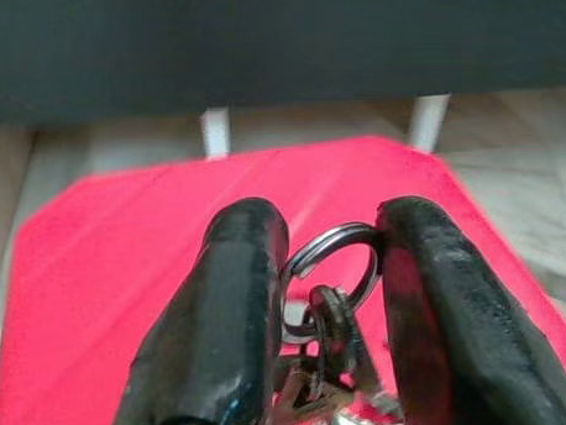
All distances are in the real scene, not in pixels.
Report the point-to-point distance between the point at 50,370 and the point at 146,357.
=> 18.2 centimeters
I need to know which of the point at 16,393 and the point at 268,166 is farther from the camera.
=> the point at 268,166
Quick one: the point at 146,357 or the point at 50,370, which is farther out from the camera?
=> the point at 50,370
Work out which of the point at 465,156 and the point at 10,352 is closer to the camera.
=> the point at 10,352
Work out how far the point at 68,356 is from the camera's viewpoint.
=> 22.1 centimeters
